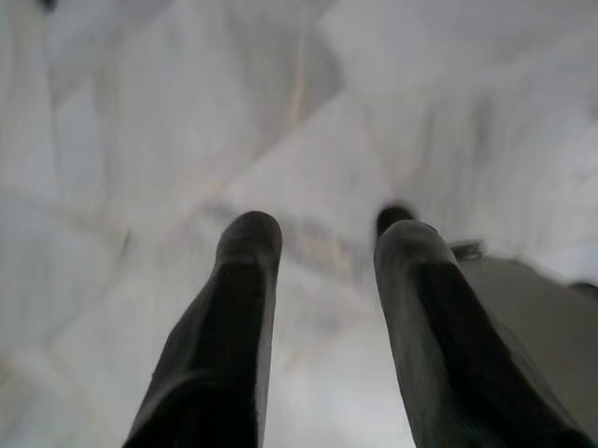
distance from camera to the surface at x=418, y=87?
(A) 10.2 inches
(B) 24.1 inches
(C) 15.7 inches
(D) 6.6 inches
(B)
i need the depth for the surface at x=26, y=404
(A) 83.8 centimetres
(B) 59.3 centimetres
(A)
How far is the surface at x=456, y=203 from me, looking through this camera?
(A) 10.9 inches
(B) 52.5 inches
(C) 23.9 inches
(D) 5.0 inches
(C)
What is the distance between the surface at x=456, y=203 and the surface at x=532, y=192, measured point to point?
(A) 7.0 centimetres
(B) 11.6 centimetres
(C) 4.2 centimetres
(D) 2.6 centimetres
(B)
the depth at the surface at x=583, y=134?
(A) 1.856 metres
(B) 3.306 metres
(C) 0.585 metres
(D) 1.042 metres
(C)
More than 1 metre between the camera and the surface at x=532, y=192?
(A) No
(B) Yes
(A)
